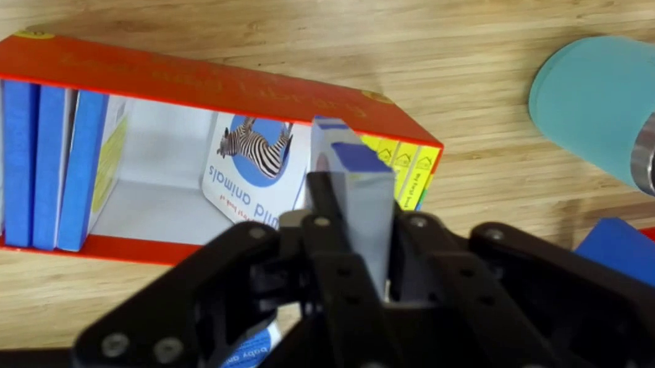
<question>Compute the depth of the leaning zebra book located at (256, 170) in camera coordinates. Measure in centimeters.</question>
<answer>31 centimeters.</answer>
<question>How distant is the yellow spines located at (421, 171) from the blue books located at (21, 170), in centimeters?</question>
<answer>23 centimeters.</answer>
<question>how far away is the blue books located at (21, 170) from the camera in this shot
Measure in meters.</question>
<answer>0.24 meters.</answer>
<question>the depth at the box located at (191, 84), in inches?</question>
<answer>10 inches.</answer>
